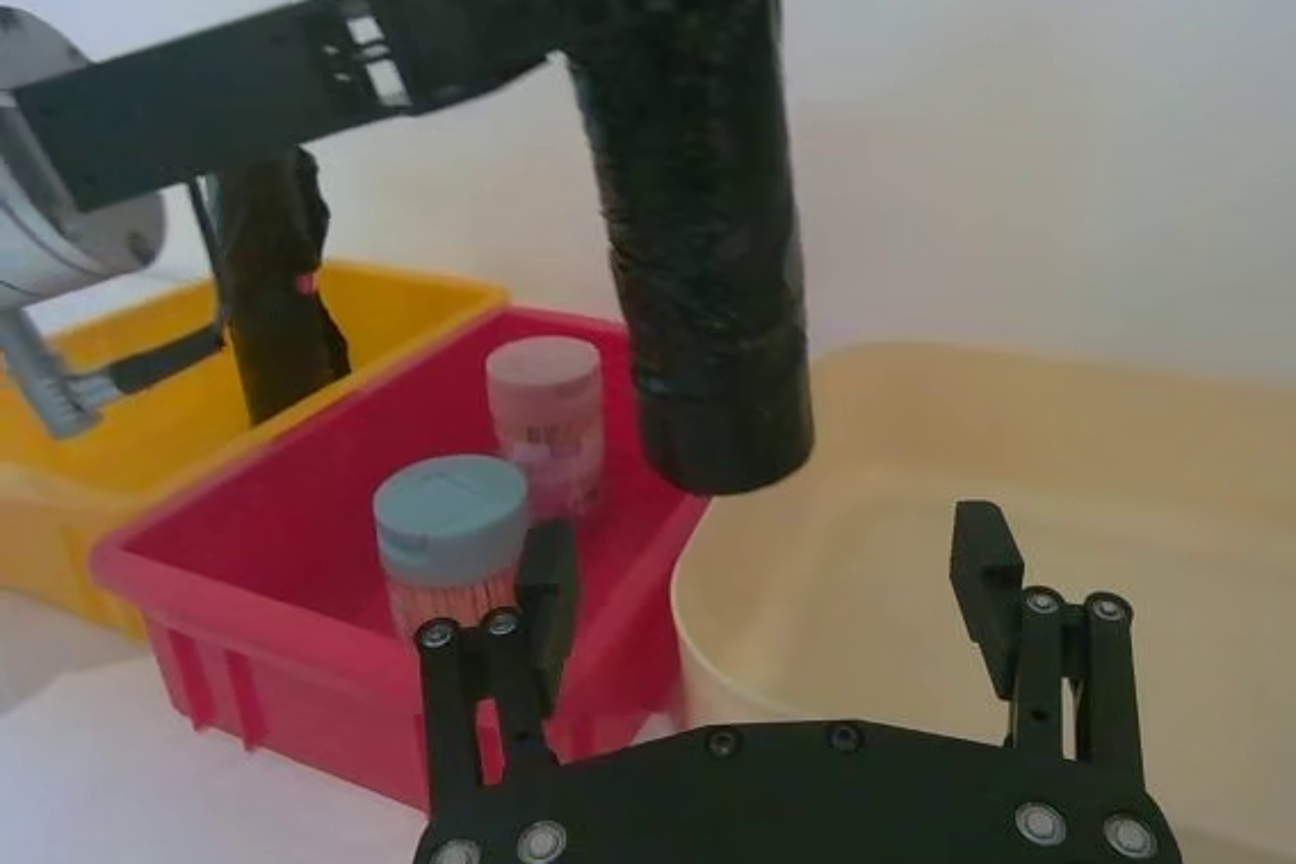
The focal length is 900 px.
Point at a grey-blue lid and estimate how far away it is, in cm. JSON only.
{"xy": [448, 511], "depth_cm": 28.8}
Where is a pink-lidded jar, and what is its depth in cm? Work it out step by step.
Location: (544, 379)
Edges: (498, 431), (603, 426)
Apparent size = sqrt((603 - 498)^2 + (431 - 426)^2) = 105 px
True size ≈ 4.5 cm
Distance from the camera = focal length * true size / apparent size = 900 * 4.5 / 105 = 38.6 cm
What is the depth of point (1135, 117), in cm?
42.7
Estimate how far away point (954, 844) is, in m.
0.10
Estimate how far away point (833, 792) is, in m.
0.10
